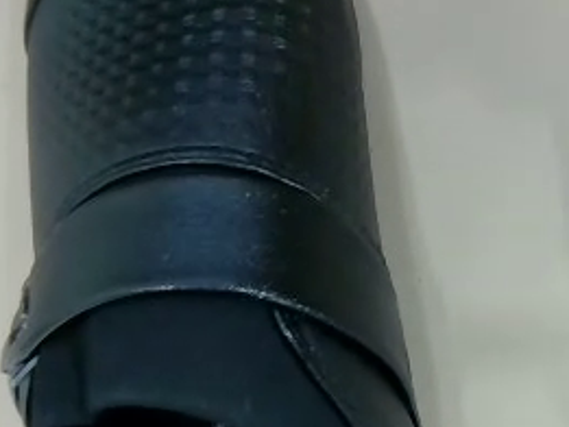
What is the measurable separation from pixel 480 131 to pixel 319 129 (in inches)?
2.71

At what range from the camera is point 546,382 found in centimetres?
20.0

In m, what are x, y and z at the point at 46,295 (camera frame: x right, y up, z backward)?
(-0.041, -0.013, -0.132)

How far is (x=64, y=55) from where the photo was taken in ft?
0.546

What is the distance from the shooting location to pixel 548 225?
197 mm

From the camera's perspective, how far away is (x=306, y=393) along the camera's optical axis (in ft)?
0.383

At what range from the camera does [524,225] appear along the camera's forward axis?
0.652 ft

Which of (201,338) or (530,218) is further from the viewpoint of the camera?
(530,218)

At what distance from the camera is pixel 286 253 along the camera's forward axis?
0.126 metres

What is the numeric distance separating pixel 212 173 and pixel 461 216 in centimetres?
9.2

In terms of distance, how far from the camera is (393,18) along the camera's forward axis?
20.4cm

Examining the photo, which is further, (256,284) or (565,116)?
(565,116)

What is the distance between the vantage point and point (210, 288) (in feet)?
0.389

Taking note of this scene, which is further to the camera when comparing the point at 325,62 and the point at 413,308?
the point at 413,308

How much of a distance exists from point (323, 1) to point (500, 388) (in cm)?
11.2

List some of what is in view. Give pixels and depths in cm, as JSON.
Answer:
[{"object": "shoe", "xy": [201, 140], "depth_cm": 13.5}]

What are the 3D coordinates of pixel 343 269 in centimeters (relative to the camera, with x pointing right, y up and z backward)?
(1.0, -0.9, -13.4)
